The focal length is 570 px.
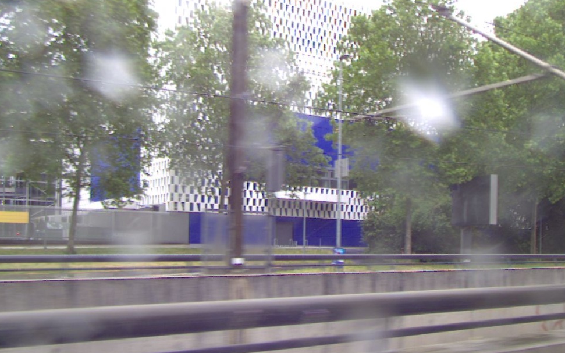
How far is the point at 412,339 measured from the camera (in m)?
14.2

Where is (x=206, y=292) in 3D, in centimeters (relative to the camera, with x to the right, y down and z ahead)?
(-150, 220, 1113)

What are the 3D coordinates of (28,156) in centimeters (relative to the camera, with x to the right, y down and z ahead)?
(-1748, -129, 3917)

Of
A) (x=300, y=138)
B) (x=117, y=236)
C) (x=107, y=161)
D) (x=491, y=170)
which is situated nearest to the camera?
(x=491, y=170)

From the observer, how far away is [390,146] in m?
32.3

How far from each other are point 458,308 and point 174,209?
136ft

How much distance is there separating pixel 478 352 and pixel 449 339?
3.90 ft

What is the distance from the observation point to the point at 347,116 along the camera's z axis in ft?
101

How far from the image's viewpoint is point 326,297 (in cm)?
1280

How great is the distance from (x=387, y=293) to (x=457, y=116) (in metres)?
20.0

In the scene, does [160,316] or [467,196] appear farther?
[467,196]

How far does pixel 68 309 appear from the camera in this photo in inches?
380

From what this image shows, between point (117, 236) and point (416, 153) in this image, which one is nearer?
point (416, 153)

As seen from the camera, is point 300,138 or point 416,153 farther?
point 300,138

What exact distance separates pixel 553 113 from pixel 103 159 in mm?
30330

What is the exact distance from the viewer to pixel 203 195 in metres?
54.8

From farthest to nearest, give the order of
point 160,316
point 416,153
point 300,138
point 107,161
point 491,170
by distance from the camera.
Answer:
point 107,161 > point 300,138 > point 491,170 > point 416,153 > point 160,316

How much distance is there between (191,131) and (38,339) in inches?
1504

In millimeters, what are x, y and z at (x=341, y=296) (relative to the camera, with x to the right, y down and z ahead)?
(1354, 2672, 13101)

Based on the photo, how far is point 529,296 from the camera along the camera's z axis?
674 inches

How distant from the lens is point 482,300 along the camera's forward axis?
1590 centimetres

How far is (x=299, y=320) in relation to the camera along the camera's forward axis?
40.6 ft

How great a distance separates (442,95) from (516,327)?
38.9 ft
